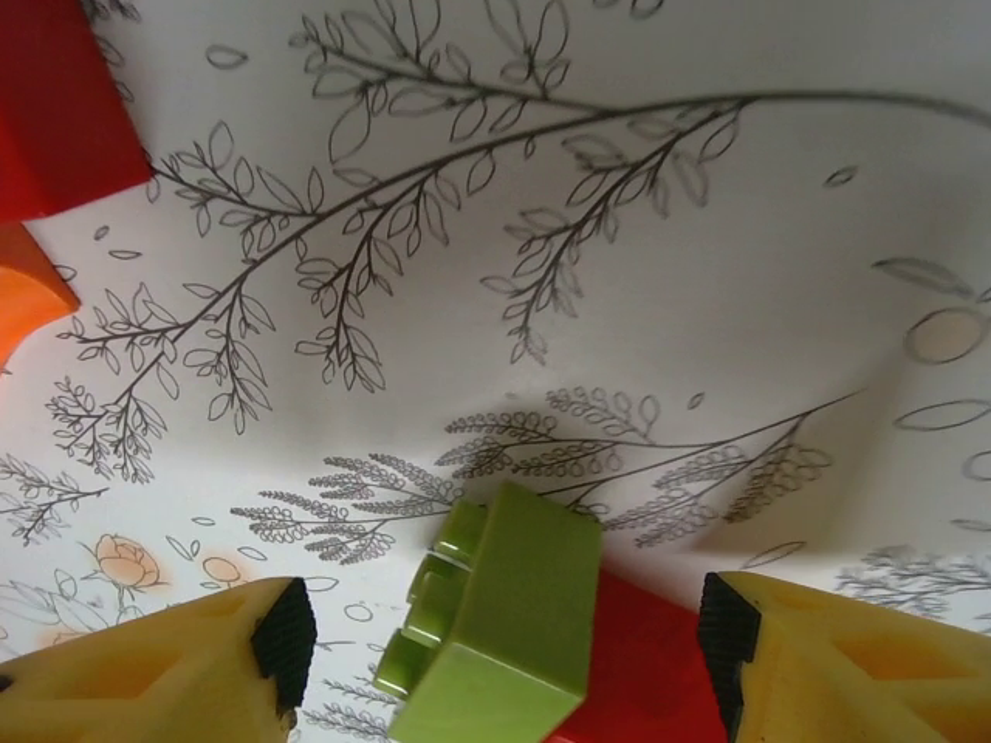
**If the photo were rotated a quarter turn clockwise, would the red brick at pixel (658,683) end up nearer the bottom or top?**
Bottom.

**If the red brick at pixel (658,683) is going to bump into the lime green brick at pixel (502,618) by moving sideways, it has to move which way in the picture, left or right?**
Left.

